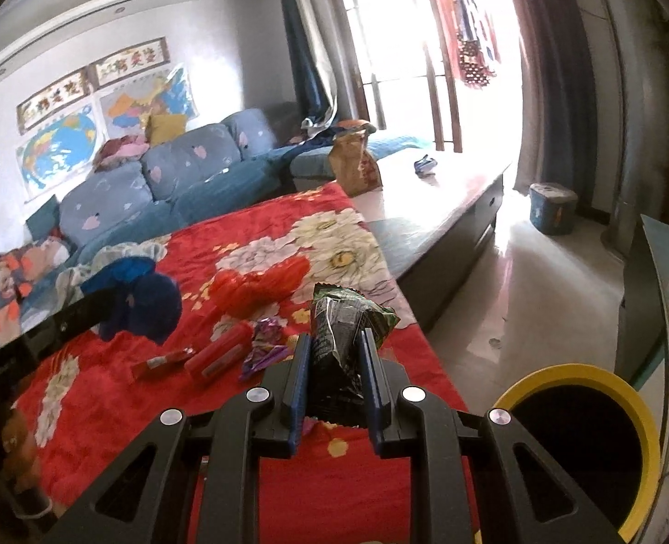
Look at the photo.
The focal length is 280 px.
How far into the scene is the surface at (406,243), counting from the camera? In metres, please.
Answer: It's roughly 0.736 metres from the lens.
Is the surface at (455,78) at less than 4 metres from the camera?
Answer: Yes.
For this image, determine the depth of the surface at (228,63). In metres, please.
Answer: Estimated at 2.445 metres.
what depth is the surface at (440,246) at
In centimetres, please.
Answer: Depth: 76.2 centimetres.
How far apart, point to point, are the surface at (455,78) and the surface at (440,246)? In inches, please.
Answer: I'd say 79.0 inches.
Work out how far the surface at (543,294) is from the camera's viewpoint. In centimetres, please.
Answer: About 100.3 centimetres from the camera.
